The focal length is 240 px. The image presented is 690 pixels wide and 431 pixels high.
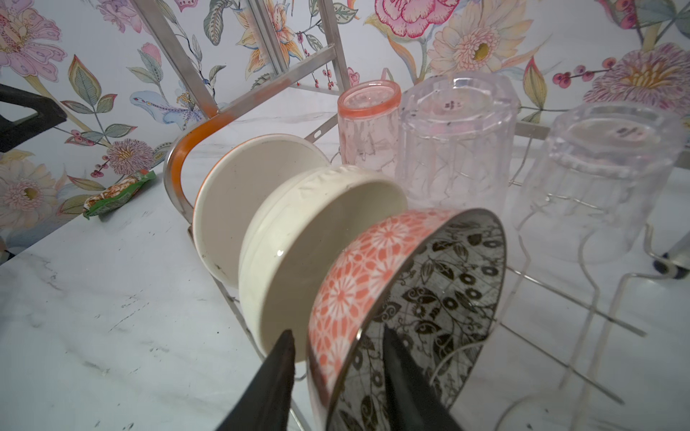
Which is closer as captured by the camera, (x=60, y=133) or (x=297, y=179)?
(x=297, y=179)

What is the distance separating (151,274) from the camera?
0.330 meters

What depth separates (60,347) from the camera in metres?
0.288

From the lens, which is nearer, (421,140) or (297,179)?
(297,179)

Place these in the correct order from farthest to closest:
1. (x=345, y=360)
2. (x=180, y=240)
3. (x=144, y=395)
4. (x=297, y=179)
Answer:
1. (x=180, y=240)
2. (x=144, y=395)
3. (x=297, y=179)
4. (x=345, y=360)

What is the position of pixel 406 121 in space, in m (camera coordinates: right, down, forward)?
(0.046, -0.051, 0.158)

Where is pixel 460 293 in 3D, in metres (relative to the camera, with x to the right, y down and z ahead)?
(0.075, 0.050, 0.145)

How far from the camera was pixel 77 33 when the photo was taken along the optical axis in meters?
0.465

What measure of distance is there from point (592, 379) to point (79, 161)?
2.757 feet

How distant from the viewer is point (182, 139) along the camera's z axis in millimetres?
210

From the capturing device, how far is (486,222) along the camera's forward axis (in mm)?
105

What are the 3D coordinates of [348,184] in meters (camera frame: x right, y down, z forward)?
(0.005, -0.009, 0.109)

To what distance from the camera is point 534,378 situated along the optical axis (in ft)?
0.528

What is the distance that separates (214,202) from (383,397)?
14.3cm

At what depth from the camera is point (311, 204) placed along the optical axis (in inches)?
4.05

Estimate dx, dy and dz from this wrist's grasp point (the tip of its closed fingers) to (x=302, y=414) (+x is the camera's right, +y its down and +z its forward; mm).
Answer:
(-24, 99, 89)

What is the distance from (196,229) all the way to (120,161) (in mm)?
615

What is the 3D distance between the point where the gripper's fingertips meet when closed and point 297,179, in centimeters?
7.0

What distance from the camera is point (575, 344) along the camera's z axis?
167mm

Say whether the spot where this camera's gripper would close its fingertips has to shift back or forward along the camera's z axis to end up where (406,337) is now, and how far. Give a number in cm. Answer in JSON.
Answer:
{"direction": "forward", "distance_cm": 5.8}

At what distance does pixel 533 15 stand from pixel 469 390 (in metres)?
0.392

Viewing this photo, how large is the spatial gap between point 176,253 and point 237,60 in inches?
21.28

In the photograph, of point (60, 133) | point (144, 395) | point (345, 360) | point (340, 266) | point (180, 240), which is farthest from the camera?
point (60, 133)

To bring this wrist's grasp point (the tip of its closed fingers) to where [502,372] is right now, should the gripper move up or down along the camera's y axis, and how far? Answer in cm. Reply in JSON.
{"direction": "down", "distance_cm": 5.9}

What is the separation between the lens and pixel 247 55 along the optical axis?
2.211 feet

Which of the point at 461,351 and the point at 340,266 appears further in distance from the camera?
the point at 461,351

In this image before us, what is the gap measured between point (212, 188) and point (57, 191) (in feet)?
2.134
